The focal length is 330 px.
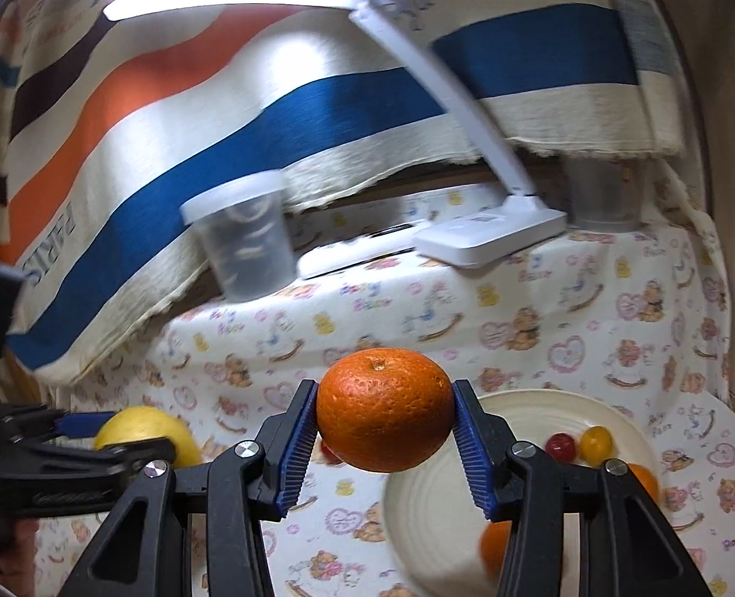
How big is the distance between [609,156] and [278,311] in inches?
11.32

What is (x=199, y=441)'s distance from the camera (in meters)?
0.313

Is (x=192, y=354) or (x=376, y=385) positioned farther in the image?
(x=192, y=354)

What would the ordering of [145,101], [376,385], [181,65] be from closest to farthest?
[376,385]
[145,101]
[181,65]

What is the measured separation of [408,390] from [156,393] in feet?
1.206

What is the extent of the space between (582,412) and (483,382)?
0.093m

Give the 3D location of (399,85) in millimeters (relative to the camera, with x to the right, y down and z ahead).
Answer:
(30, -221, 282)

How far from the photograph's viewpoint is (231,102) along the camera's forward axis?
10.95 inches

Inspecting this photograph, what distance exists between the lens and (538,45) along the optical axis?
150 millimetres

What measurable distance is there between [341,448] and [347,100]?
0.274 m

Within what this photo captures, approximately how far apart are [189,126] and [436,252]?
0.290 metres

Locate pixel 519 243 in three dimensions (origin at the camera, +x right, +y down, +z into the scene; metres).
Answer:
(0.119, -0.044, 0.232)

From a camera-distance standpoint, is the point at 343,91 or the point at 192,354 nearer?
the point at 343,91

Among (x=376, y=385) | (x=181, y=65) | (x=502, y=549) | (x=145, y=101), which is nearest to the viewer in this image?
(x=376, y=385)

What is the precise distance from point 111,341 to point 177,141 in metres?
0.223

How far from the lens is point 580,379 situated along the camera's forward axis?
23.4 cm

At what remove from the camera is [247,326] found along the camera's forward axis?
27.6 cm

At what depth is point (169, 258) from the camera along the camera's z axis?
0.908ft

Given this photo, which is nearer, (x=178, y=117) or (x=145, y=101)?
(x=145, y=101)

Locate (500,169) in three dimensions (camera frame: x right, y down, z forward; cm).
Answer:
(11.9, -11.7, 25.8)

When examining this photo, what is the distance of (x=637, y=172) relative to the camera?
19.9 cm

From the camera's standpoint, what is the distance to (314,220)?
366 millimetres

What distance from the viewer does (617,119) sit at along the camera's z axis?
5.80 inches
